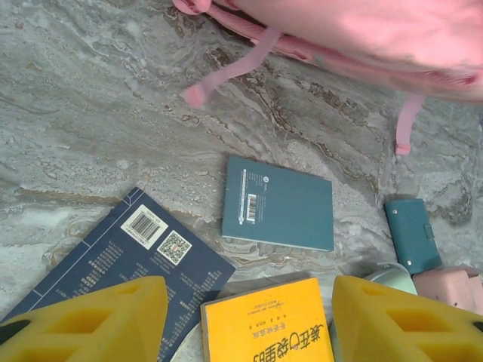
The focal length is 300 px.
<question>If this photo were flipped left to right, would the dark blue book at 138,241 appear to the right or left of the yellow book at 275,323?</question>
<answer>right</answer>
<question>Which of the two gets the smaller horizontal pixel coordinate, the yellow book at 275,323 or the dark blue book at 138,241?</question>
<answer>the dark blue book</answer>
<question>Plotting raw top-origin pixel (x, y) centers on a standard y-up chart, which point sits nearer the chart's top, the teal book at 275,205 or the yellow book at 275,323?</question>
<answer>the yellow book</answer>
